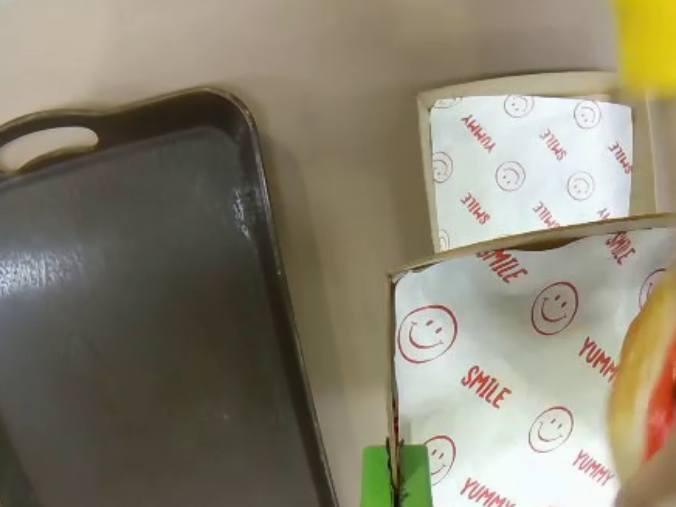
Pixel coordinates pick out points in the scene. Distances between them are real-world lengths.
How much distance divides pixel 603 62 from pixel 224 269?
263 millimetres

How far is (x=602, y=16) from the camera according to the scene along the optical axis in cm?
29.5

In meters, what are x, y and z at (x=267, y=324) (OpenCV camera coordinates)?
(-0.044, 0.043, 0.343)

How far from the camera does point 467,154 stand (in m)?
0.316

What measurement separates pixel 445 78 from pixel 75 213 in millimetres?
243

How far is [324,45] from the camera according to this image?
1.019 ft

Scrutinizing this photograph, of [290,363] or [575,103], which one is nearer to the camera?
[575,103]

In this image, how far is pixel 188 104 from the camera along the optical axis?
0.303m

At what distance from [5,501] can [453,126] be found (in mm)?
443

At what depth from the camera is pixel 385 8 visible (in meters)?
0.304

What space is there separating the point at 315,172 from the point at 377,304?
8.8 centimetres

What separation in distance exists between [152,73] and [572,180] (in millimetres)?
261

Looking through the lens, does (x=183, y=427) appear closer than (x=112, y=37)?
No

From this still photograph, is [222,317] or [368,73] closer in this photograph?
[368,73]

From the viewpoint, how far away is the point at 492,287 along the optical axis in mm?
139

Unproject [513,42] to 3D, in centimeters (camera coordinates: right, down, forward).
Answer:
(10.0, -12.6, 30.3)

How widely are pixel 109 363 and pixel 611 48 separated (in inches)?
15.04

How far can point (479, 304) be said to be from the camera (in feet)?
0.458

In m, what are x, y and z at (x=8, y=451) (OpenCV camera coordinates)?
(-0.272, 0.152, 0.382)

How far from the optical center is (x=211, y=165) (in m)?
0.326

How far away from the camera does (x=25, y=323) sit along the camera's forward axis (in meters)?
0.355
